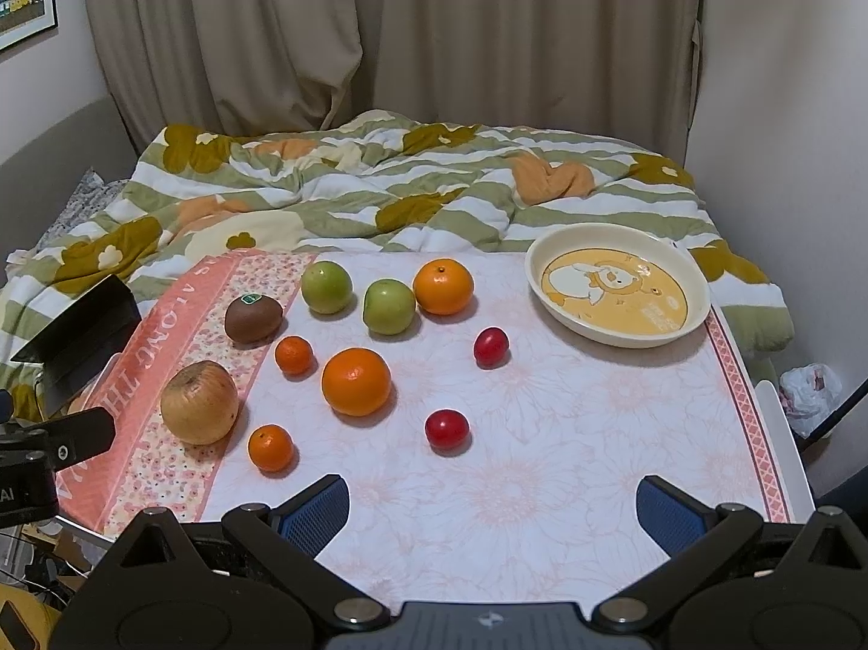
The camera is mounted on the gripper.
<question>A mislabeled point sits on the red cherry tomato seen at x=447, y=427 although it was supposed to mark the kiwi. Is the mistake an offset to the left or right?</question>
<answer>right</answer>
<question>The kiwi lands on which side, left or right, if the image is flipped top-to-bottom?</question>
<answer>left</answer>
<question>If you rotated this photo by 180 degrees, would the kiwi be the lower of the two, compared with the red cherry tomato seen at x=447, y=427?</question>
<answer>yes</answer>
